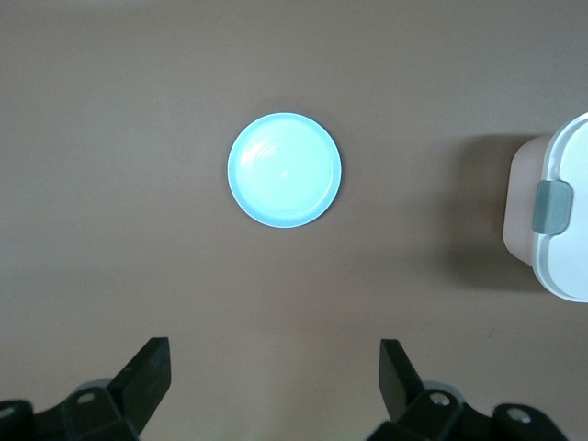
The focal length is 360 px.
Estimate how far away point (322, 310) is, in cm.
62.6
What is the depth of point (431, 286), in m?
0.61
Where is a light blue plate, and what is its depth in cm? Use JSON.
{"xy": [285, 161], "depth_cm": 58.6}
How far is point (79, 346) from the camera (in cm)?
66.7
